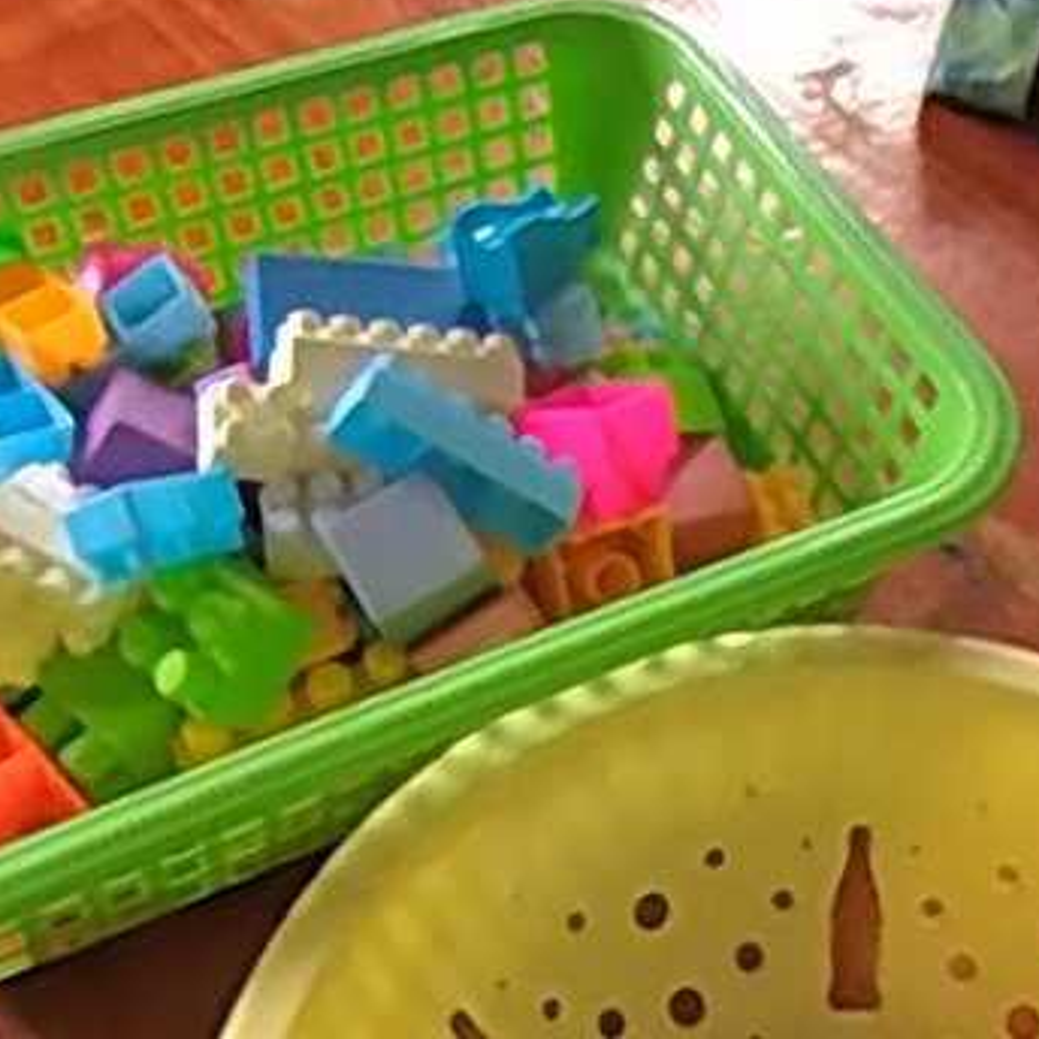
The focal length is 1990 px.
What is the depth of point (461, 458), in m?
0.458
